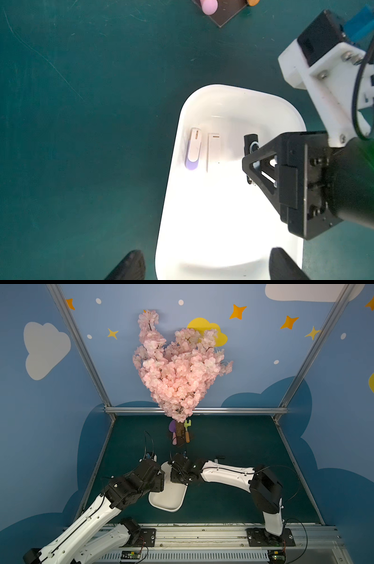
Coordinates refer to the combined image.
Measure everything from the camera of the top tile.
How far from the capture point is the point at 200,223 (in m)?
0.269

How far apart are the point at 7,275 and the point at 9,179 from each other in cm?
11.3

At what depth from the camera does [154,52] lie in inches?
12.33

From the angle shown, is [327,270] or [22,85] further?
[22,85]

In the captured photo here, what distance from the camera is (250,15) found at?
0.325 metres

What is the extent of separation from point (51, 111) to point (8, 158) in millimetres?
79

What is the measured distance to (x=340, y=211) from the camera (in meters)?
0.115

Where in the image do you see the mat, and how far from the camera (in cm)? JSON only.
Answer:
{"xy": [229, 5], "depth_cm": 32.4}

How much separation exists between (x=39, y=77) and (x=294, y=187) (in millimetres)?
364

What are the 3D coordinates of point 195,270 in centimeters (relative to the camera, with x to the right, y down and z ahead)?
(1.4, 16.4, 25.8)

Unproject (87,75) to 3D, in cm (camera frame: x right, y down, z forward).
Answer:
(-14.8, -9.2, 30.7)

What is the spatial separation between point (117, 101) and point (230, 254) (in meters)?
0.266

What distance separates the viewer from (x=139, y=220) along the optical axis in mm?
273

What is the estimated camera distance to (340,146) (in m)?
0.116

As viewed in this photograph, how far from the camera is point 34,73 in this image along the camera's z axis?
30.9 centimetres

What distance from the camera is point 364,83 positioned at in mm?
126

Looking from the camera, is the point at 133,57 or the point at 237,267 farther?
the point at 133,57

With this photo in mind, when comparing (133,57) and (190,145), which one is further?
(133,57)
